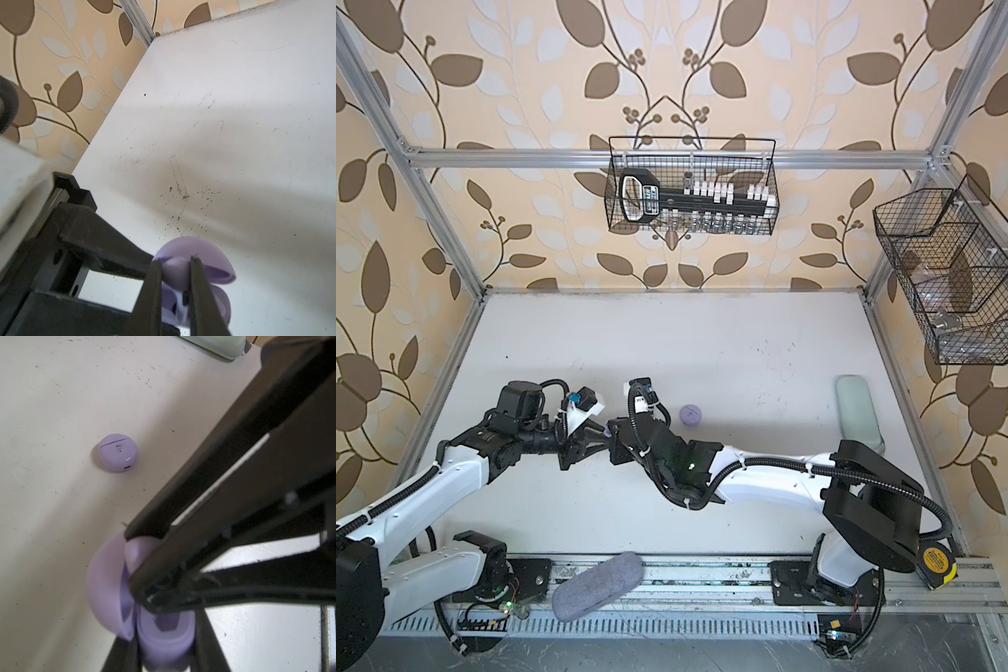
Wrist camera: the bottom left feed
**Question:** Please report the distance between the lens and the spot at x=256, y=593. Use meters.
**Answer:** ~0.064 m

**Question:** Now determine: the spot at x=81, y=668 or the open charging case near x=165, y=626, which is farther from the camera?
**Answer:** the spot at x=81, y=668

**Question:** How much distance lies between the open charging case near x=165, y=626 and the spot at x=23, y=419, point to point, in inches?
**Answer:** ~12.4 in

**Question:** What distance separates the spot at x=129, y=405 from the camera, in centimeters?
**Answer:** ~33.6 cm

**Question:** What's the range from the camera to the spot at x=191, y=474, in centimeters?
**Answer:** ~6.8 cm

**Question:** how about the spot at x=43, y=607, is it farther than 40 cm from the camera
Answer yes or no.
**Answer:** no

